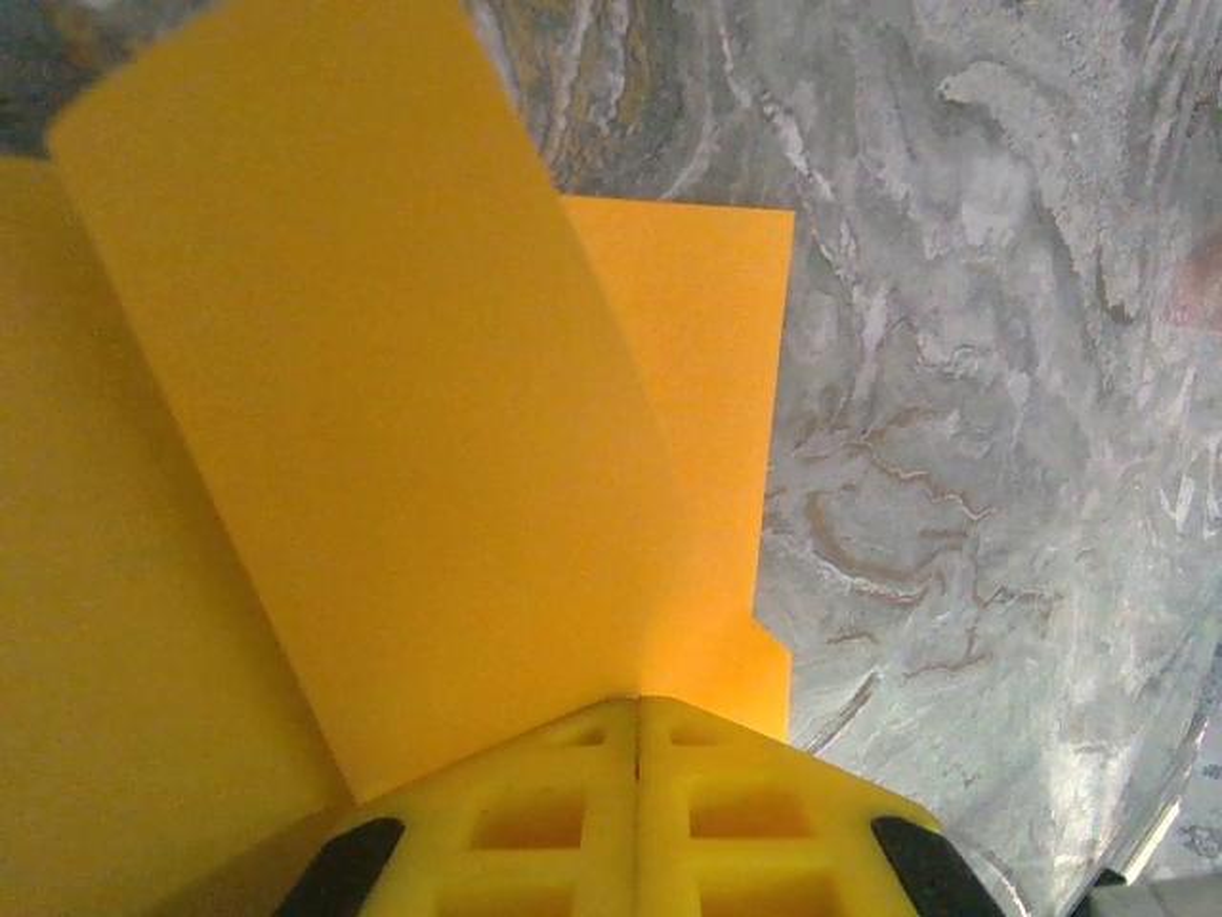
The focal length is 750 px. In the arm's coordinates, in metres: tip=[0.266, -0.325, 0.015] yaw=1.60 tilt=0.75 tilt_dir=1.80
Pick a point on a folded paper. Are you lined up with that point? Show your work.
Folded paper: pixel (438, 440)
Spot straight below the gripper: (626, 738)
Gap right in the picture ≈ -0.023 m
Gap up in the picture ≈ 0.044 m
Picture right, in the arm's axes = (cos(yaw), sin(yaw)) = (cos(1.60), sin(1.60)) = (-0.029, 1.000)
Picture up, in the arm's axes = (-sin(yaw), cos(yaw)) = (-1.000, -0.029)
Move = gap right * picture right + gap up * picture up = -0.023 * (-0.029, 1.000) + 0.044 * (-1.000, -0.029) = (-0.043, -0.024) m
Goal = tip + move = (0.266, -0.325) + (-0.043, -0.024) = (0.223, -0.349) m
Length of the move = sqrt((-0.043)^2 + (-0.024)^2) = 0.049 m
Lined up (within 0.02 m)? 0.049 >= 0.02, so no
